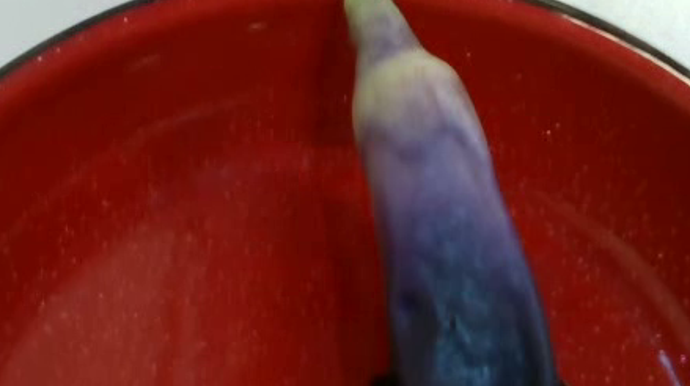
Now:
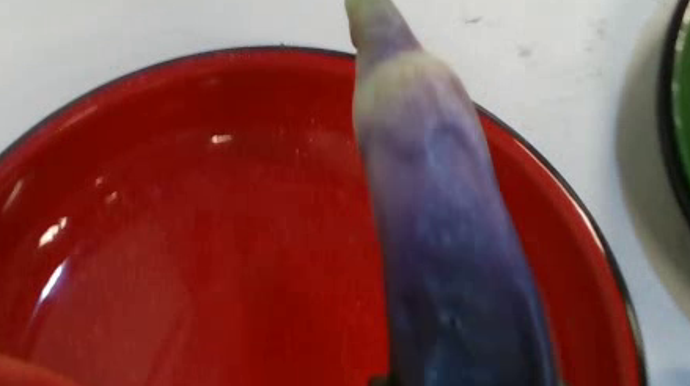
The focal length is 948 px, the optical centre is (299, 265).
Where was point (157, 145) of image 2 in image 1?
[149, 121]
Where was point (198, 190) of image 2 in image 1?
[215, 190]
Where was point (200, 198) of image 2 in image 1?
[217, 203]
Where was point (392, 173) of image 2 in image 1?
moved
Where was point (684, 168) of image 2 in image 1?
out of view
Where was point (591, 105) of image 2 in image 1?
out of view
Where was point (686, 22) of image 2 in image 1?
out of view
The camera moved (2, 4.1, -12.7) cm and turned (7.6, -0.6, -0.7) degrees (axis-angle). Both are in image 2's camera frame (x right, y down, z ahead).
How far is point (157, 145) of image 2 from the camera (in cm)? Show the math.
Match in image 1: (149, 121)
Lens distortion: small
Without the rotation = (149, 121) rotated by (-7.6, 0.6, 0.7) degrees = (162, 246)
Parallax in y = 246 − 145 = 101 px
Pixels from centre = 246 − 265 = -19 px
Depth = (focal length × move down − pixels from centre × move ahead) ÷ parallax = (948 × 4.1 − (-19) × (-12.7)) ÷ 101 = (3886.8 − 241.3) ÷ 101 = 3645.5 ÷ 101 = 36.1 cm
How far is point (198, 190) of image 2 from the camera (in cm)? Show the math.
Match in image 1: (215, 190)
Lens distortion: small
Without the rotation = (215, 190) rotated by (-7.6, 0.6, 0.7) degrees = (225, 315)
Parallax in y = 315 − 190 = 125 px
Pixels from centre = 315 − 265 = 50 px
Depth = (focal length × move down − pixels from centre × move ahead) ÷ parallax = (948 × 4.1 − 50 × (-12.7)) ÷ 125 = (3886.8 − (-635)) ÷ 125 = 4521.8 ÷ 125 = 36.2 cm
